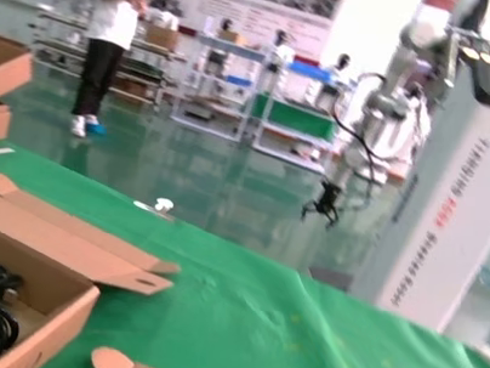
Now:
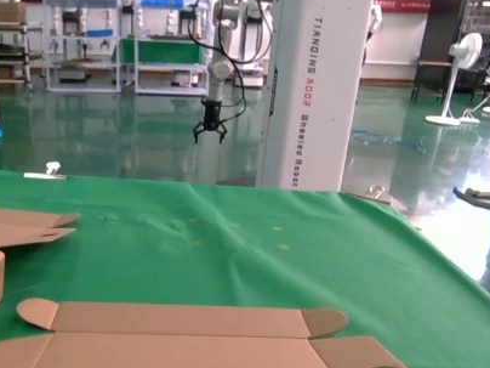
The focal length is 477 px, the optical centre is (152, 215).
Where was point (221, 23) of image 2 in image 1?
[371, 112]
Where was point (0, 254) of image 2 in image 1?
[95, 290]
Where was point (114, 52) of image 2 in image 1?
[245, 103]
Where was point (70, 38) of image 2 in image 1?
[209, 77]
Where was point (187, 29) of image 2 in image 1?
[325, 104]
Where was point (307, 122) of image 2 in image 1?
[432, 243]
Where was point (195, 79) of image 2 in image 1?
[316, 154]
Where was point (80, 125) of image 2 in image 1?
[188, 160]
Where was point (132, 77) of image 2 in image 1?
[255, 131]
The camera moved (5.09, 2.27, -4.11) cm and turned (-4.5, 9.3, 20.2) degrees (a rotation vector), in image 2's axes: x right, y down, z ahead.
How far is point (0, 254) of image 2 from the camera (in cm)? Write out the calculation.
In image 1: (95, 290)
Lens distortion: small
Without the rotation = (95, 290) rotated by (4.5, -9.3, -20.2) degrees = (41, 283)
Parallax in x = 41 - 0 = 41 px
Pixels from centre = 41 - 152 = -111 px
Depth = (focal length × move right - pixels from centre × move ahead) / parallax = (477 × 5.09 - (-111) × (-4.11)) / 41 = (2427.93 - 456.21) / 41 = 1971.72 / 41 = 48.1 cm
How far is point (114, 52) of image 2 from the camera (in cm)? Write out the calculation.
In image 1: (245, 103)
Lens distortion: small
Without the rotation = (245, 103) rotated by (4.5, -9.3, -20.2) degrees = (118, 53)
Parallax in x = 118 - 114 = 4 px, too small to triangulate
Estimated depth ≈ 466.9 cm
